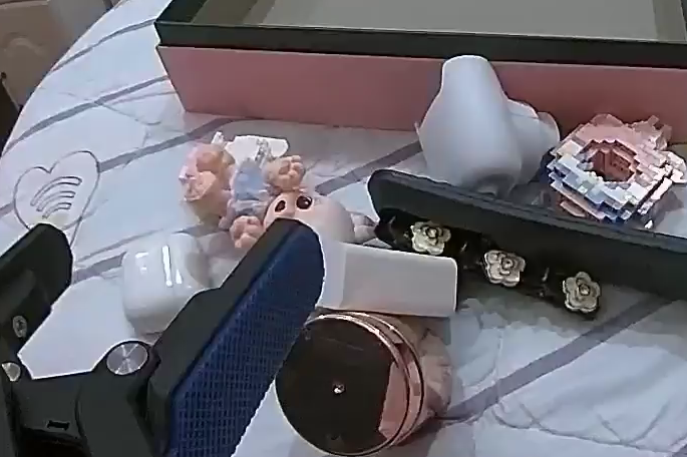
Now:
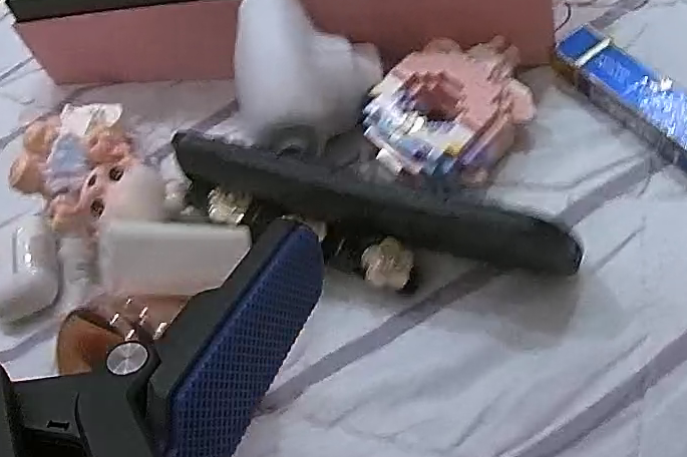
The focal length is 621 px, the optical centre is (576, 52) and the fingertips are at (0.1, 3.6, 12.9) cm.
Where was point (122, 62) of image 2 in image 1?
[268, 99]
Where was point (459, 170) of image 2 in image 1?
[635, 220]
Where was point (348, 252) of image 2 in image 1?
[548, 281]
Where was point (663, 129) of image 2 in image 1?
out of view
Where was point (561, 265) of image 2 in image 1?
out of view
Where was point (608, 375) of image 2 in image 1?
out of view
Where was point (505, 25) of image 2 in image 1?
[659, 107]
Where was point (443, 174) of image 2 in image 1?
[623, 222]
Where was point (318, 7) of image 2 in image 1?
[504, 77]
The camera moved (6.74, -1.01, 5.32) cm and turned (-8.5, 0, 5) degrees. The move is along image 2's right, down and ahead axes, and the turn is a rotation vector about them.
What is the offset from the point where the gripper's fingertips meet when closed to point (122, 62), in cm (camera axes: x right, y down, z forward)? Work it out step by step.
Match in image 1: (268, 99)
Lens distortion: too large to triangulate
Depth by eye ≈ 24.3 cm
Right of the camera ≈ -22.1 cm
Down from the camera ≈ 0.5 cm
Offset = (right, down, depth) - fingertips = (-22.1, 0.5, 24.3) - (0.1, 3.6, 12.9) = (-22.2, -3.1, 11.4) cm
Would the fingertips close on that exact spot? no
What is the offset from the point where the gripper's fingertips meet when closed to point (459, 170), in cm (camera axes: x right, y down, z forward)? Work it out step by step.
Match in image 1: (635, 220)
Lens distortion: small
Corrected for the turn = (635, 220) rotated by (8.5, 0, -5) degrees = (643, 119)
Parallax in x = 643 - 459 = 184 px
Pixels from centre = 643 - 576 = 67 px
Depth = (focal length * move right - pixels from centre * move ahead) / parallax = (621 * 6.74 - 67 * 5.32) / 184 = (4185.54 - 356.44) / 184 = 3829.1 / 184 = 20.8 cm
Right of the camera ≈ -4.0 cm
Down from the camera ≈ 4.1 cm
Offset = (right, down, depth) - fingertips = (-4.0, 4.1, 20.8) - (0.1, 3.6, 12.9) = (-4.1, 0.5, 7.9) cm
Would the fingertips close on that exact spot? no
